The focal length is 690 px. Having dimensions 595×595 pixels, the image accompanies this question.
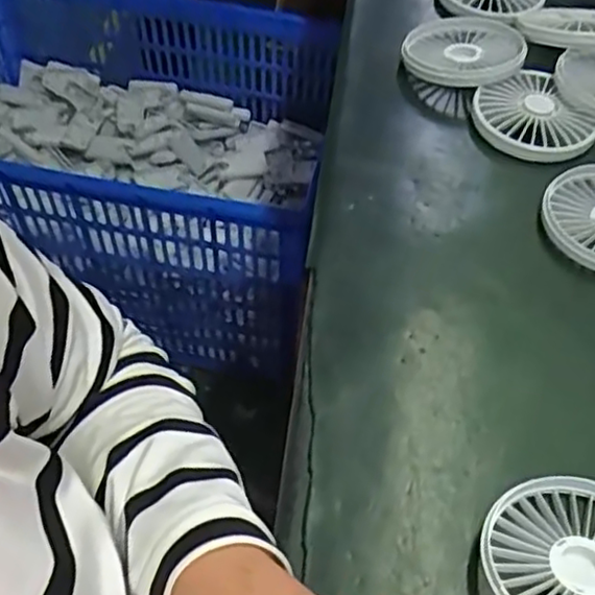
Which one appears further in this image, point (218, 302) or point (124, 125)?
point (124, 125)

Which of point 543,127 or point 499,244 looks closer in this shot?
point 499,244

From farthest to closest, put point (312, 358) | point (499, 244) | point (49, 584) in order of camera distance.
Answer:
point (499, 244), point (312, 358), point (49, 584)

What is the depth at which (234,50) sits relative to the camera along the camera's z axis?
116.2 cm

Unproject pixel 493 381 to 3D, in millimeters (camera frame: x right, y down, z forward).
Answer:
(106, 46, 367)

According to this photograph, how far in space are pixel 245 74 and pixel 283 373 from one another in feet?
1.592

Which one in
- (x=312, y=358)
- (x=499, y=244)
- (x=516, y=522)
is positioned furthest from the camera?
(x=499, y=244)

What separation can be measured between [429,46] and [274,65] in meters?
0.684

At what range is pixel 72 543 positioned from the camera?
24.1cm

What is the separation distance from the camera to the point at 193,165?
3.939 ft

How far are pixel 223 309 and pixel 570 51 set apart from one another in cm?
66.7

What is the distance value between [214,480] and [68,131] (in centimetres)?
104.7

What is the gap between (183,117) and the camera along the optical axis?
4.004ft

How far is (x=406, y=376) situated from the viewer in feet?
1.203

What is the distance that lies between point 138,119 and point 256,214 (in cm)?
39.2

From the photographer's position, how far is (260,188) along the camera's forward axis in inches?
47.87

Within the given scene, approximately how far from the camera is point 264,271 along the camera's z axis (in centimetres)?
100.1

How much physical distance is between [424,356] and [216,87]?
93.6 cm

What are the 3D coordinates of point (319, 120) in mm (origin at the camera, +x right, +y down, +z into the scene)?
(40, -288, 1208)

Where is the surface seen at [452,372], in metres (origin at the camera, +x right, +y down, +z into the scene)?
(0.084, 0.041, 0.368)

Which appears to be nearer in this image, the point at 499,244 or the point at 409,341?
the point at 409,341

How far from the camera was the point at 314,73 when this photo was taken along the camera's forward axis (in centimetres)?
116.1

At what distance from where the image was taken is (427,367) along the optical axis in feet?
1.217
